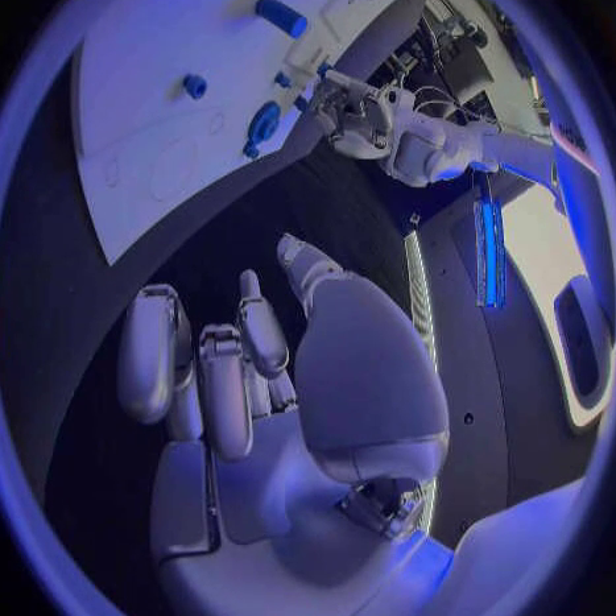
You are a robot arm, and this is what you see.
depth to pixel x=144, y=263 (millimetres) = 180
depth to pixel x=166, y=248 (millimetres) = 219
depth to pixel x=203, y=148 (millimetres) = 147
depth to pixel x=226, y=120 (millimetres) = 145
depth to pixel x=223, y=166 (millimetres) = 214
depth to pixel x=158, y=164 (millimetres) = 105
